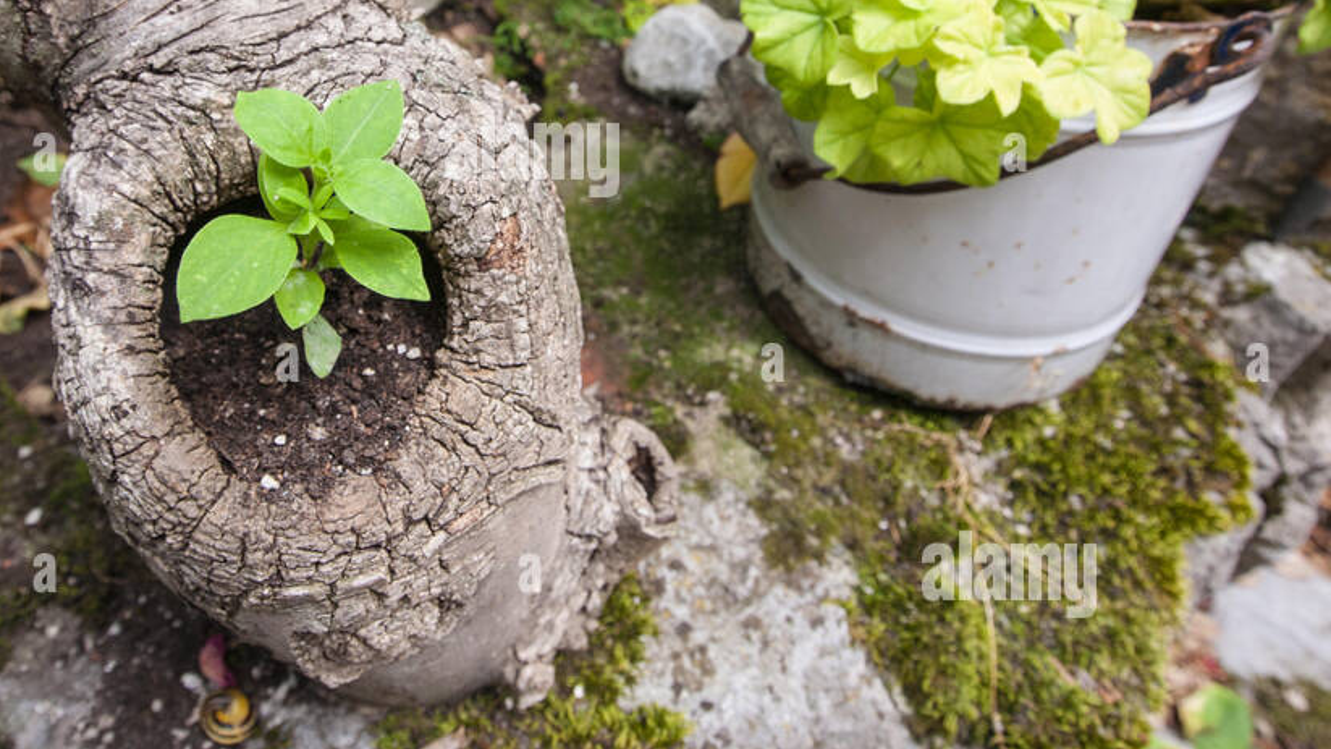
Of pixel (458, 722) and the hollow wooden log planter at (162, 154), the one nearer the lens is the hollow wooden log planter at (162, 154).
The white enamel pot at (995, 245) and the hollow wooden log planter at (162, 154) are 0.370 m apart.
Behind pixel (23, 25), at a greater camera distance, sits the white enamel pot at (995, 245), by 0.143 m.
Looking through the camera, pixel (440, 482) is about 0.393 m away.
